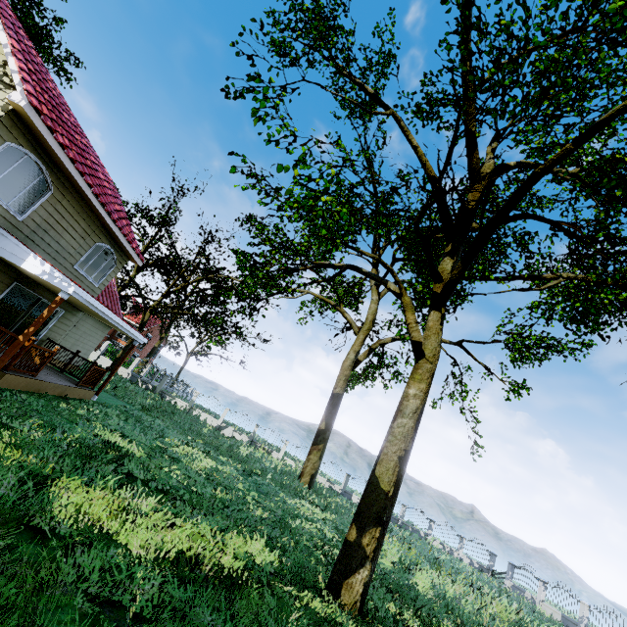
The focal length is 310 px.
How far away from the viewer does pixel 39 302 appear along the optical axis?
1188 cm

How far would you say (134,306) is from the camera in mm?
36250

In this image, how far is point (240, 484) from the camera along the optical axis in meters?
12.2

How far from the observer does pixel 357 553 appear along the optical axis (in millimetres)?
6539

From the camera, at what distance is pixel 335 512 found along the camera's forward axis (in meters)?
17.5

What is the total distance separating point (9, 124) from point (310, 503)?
18.7 metres

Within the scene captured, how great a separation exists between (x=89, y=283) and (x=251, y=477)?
11611mm

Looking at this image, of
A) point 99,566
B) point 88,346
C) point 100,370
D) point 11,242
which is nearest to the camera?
point 99,566

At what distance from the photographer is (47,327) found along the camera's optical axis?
42.2 feet

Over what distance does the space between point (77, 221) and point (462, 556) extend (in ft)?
126

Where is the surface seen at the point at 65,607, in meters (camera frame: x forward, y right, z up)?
(2.97, -2.35, -2.79)

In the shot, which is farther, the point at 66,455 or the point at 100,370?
the point at 100,370

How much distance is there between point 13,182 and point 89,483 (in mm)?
8888

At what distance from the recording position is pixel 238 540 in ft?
22.3

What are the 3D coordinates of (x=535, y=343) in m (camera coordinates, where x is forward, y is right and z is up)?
(27.12, 19.20, -2.59)

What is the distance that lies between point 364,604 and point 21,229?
46.0 feet

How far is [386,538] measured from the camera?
16.0 m

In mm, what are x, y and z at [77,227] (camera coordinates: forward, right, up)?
(11781, -8854, 3221)

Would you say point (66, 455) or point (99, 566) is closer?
point (99, 566)

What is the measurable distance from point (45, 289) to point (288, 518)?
40.2 feet

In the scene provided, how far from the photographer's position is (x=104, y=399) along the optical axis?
1473 cm

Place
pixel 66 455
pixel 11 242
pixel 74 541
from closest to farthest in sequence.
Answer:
pixel 74 541
pixel 66 455
pixel 11 242
